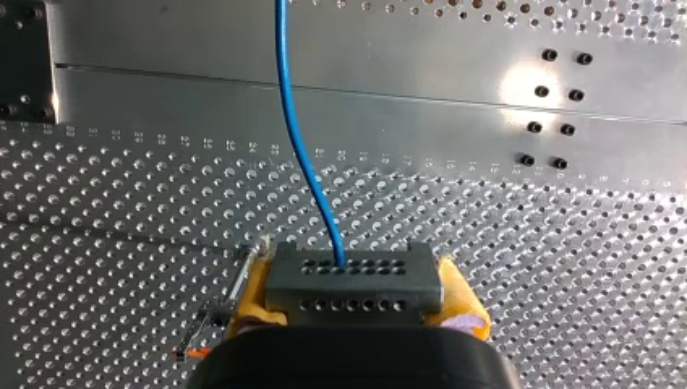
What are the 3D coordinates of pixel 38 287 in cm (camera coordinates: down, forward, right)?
(7.7, 47.7, -30.0)

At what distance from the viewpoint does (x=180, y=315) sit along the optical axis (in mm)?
487

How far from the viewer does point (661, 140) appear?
436 mm

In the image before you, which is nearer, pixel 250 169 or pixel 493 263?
pixel 250 169

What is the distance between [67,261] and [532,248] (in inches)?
17.55

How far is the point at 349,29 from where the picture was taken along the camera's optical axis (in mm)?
406

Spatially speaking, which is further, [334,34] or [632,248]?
[632,248]

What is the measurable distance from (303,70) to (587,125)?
0.25 metres

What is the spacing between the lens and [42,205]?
0.45m

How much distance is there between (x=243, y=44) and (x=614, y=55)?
1.025ft

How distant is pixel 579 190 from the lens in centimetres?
45.1

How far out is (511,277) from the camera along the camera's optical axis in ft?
1.57

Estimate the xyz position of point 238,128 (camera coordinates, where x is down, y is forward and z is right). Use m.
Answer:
(-0.070, 0.431, -0.094)

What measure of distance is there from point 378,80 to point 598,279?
0.29 meters

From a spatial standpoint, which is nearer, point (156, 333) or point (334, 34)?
point (334, 34)

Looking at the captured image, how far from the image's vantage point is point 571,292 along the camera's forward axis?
1.585 ft

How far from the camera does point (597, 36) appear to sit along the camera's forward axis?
1.341 feet
